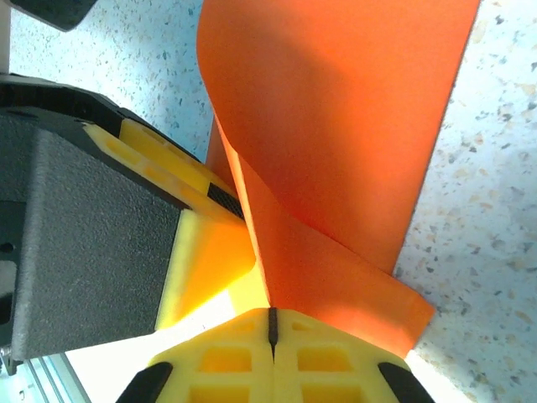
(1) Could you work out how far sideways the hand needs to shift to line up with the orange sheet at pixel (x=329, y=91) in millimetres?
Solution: Right: 19 millimeters
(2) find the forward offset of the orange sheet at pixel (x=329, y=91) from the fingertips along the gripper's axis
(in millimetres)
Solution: Roughly 49 millimeters
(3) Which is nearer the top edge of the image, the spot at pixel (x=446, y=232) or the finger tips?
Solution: The spot at pixel (x=446, y=232)
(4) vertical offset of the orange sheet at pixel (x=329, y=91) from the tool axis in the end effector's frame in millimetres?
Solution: Up: 57 millimeters
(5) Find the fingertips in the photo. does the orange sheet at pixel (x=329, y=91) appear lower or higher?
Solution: Higher
